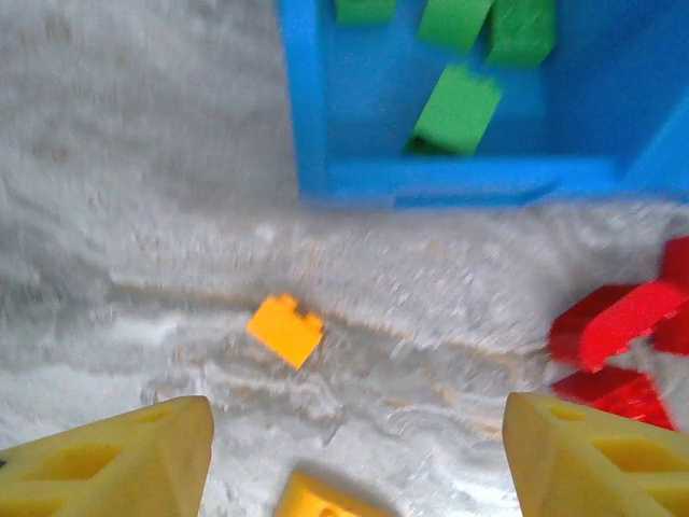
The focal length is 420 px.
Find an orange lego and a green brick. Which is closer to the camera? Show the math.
Orange lego: at (291, 334), depth ≈ 19.5 cm
Green brick: at (522, 24), depth ≈ 22.4 cm
Comparison: 19.5 < 22.4
Answer: orange lego
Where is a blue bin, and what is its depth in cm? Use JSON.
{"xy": [592, 124], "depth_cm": 20.0}
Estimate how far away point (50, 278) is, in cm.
22.4
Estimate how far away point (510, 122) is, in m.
0.24
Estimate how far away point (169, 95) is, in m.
0.24
